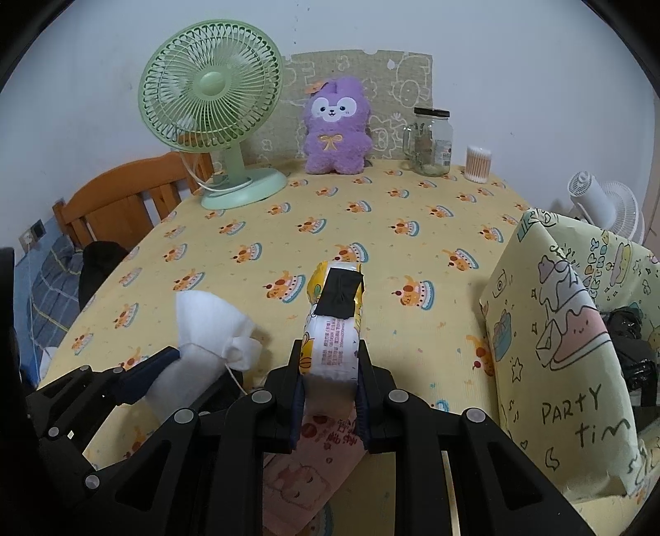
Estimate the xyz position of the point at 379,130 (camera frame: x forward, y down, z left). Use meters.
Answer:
(0.509, -0.359, -0.121)

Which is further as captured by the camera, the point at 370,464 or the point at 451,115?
the point at 451,115

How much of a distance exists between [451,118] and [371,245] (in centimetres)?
46.5

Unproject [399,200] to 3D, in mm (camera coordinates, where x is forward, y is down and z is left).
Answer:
(366, -129, -110)

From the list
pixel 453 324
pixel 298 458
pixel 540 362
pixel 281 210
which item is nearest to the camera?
pixel 540 362

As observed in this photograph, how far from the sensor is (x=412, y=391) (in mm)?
148

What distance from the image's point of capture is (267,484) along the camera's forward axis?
9.9 cm

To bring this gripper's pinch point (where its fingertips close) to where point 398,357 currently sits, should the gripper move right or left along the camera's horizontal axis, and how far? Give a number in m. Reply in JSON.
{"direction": "right", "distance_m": 0.048}

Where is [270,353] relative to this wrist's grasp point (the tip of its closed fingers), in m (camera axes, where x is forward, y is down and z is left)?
(0.051, 0.015, 0.043)

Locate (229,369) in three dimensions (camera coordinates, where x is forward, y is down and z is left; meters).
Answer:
(0.128, 0.047, 0.055)

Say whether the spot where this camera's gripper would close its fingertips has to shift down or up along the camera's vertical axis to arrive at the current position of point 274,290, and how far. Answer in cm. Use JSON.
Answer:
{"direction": "up", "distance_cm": 3.0}

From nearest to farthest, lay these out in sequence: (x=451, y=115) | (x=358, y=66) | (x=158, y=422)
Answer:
(x=158, y=422) < (x=358, y=66) < (x=451, y=115)

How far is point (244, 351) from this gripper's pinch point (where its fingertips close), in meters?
0.048

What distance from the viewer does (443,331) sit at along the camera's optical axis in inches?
7.13

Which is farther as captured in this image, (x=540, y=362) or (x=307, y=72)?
(x=307, y=72)

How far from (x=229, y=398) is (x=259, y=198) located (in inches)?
14.25

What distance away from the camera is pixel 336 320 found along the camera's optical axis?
110mm

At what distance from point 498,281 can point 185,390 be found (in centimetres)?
20.7

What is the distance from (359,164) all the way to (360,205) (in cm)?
16.9

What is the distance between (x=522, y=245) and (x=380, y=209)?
0.243 metres

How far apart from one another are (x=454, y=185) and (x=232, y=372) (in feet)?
1.546

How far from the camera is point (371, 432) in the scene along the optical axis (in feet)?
0.220

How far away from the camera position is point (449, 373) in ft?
0.506

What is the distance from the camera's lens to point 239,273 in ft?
0.846

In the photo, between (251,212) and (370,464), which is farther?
(251,212)

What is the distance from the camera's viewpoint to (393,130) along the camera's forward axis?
50.4 cm

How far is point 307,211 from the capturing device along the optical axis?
0.355 meters
